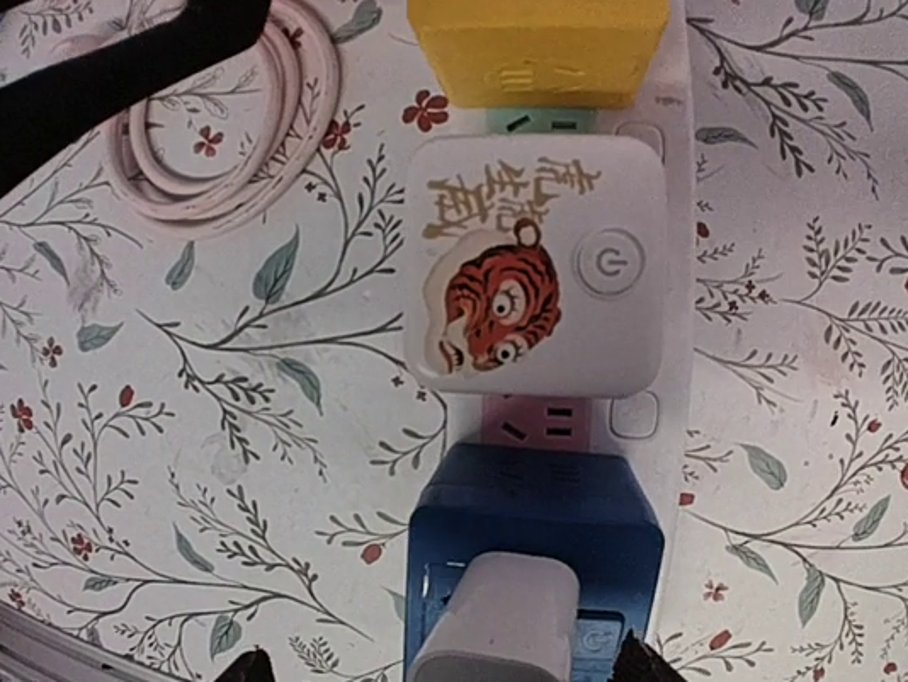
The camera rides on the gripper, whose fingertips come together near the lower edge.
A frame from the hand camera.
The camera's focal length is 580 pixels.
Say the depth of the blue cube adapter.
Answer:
About 0.125m.
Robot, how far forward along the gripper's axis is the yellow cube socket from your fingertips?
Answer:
About 0.069m.
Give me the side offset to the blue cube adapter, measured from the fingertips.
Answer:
Right: 0.021m.
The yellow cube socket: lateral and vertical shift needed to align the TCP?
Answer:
Right: 0.021m, up: 0.110m.
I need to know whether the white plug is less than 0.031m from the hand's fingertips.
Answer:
Yes.
